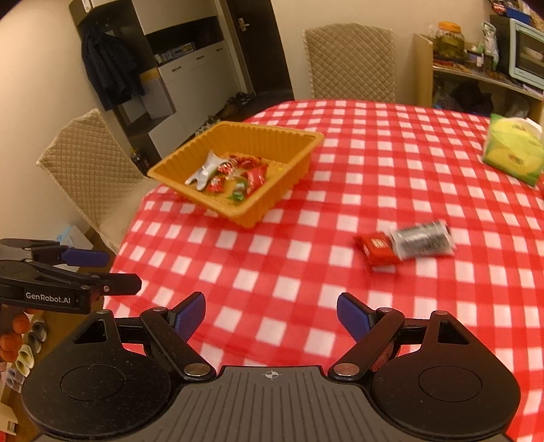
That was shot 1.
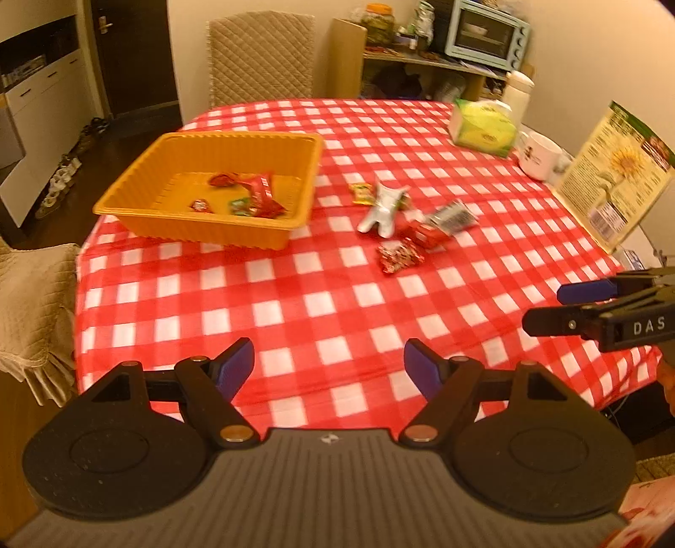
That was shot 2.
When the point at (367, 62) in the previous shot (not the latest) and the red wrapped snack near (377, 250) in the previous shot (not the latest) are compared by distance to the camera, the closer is the red wrapped snack near (377, 250) in the previous shot (not the latest).
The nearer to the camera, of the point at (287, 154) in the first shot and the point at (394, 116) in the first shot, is the point at (287, 154) in the first shot.
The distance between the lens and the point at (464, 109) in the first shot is 88 cm.
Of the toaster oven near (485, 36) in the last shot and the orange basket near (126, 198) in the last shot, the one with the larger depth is the toaster oven.
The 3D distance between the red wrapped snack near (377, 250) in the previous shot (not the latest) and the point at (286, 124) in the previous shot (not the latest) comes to 43 cm.
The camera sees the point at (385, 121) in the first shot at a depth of 50 cm.
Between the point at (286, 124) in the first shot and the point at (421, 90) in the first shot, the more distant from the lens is the point at (421, 90) in the first shot.
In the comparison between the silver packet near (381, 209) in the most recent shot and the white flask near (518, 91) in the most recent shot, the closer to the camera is the silver packet.
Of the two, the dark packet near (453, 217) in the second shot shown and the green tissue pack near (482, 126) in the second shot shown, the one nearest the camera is the dark packet.
